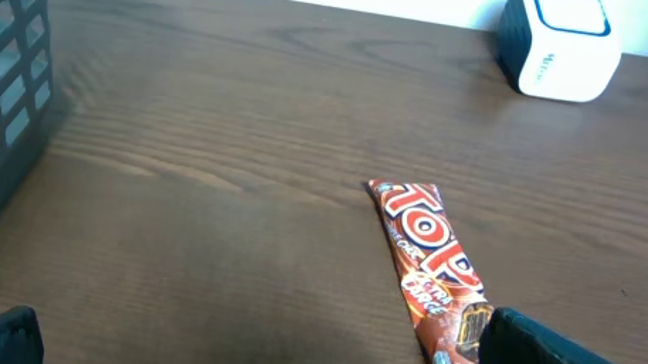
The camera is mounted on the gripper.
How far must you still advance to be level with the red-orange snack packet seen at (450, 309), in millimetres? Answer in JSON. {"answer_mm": 117}
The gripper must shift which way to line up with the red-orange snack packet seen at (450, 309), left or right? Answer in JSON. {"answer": "right"}
